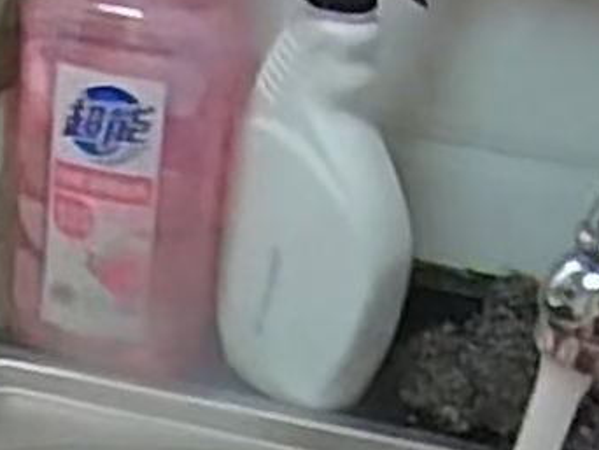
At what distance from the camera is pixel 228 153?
23.58 inches

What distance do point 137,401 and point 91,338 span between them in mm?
35

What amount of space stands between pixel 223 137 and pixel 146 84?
50 mm

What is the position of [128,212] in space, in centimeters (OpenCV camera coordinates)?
(-7.3, -0.5, 57.8)

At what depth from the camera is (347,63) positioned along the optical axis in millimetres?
548

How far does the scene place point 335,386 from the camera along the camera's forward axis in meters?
0.600

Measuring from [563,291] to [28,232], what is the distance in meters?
0.318

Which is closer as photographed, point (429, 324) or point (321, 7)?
point (321, 7)

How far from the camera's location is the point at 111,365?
2.006 ft

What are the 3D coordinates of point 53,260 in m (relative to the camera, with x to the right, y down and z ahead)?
(-0.110, 0.016, 0.599)

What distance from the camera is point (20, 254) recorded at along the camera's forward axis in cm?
60.8

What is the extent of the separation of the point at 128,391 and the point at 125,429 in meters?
0.017

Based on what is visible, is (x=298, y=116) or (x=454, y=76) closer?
(x=298, y=116)

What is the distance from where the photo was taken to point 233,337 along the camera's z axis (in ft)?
2.015

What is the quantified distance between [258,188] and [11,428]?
0.153 meters

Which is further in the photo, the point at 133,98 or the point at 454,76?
the point at 454,76

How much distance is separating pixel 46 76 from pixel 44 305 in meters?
0.108

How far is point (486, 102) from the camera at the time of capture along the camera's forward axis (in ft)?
2.020

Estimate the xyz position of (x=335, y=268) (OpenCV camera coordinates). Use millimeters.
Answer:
(15, 19, 578)

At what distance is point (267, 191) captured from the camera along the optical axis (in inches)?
22.98

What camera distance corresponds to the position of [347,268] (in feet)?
1.886
